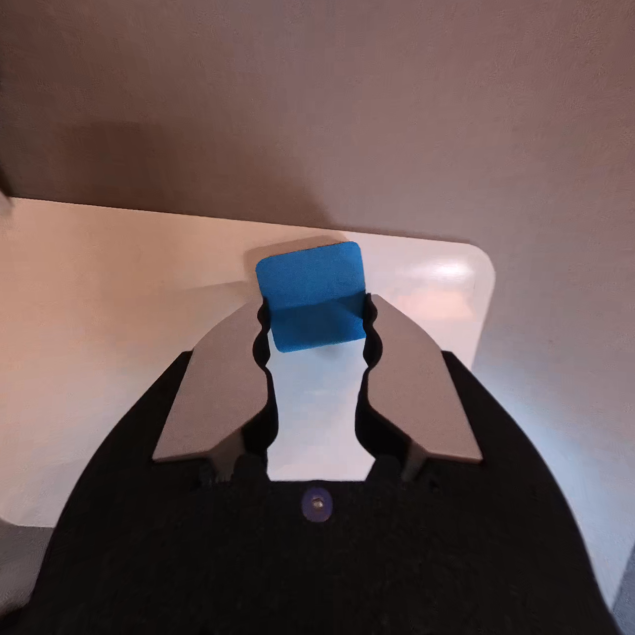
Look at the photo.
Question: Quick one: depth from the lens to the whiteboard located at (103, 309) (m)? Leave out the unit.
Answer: 0.151

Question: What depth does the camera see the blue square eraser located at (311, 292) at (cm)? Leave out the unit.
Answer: 12.8

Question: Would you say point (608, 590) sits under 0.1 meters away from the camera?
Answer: nope

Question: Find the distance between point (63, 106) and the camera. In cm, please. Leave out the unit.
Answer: 12.3

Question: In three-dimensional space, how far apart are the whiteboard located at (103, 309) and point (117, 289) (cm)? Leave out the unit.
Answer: 1.6

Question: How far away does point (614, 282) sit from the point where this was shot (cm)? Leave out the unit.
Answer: 15.0

